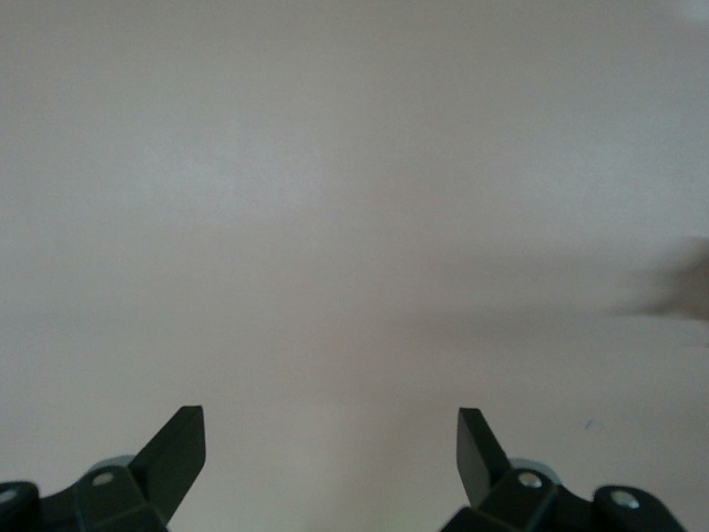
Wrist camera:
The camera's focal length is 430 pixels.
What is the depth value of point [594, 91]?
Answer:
approx. 58.2 centimeters
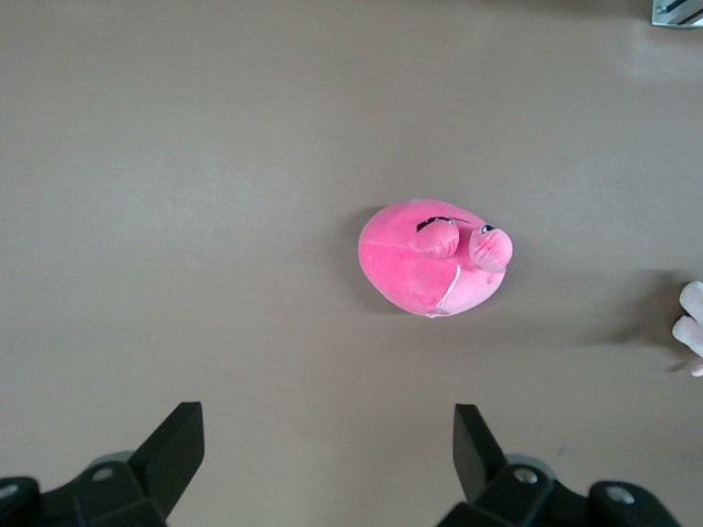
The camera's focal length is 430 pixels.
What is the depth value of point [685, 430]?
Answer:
approx. 66.6 centimeters
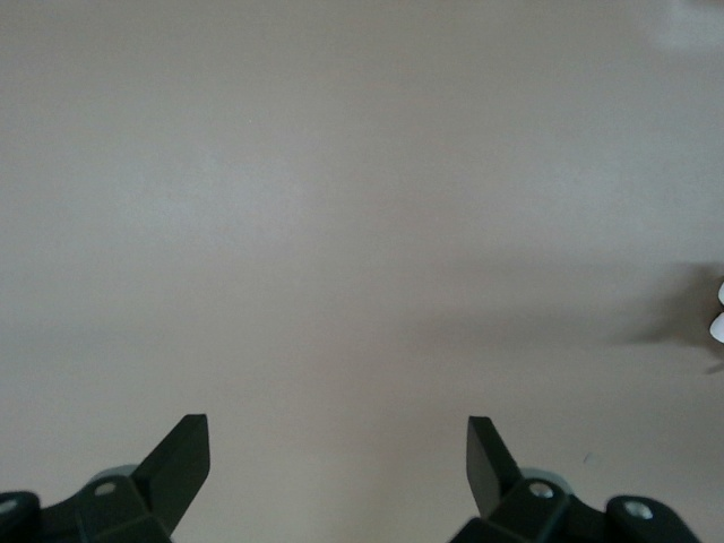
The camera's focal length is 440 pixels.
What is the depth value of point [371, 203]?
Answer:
approx. 59.8 centimeters
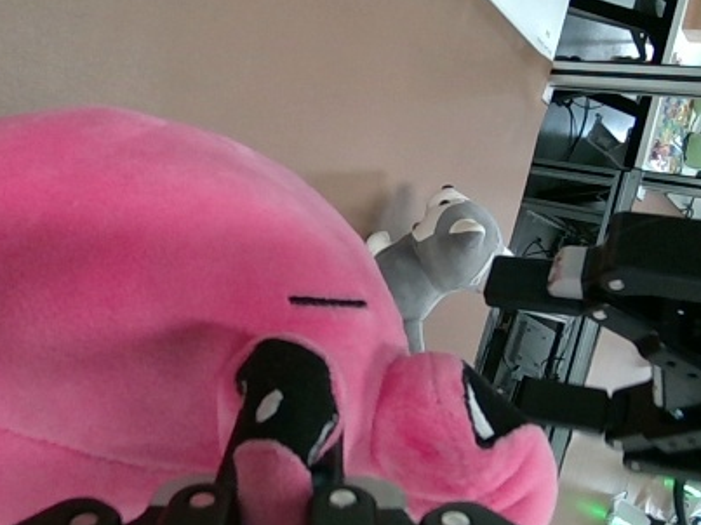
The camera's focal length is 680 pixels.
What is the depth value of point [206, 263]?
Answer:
approx. 18.3 centimeters
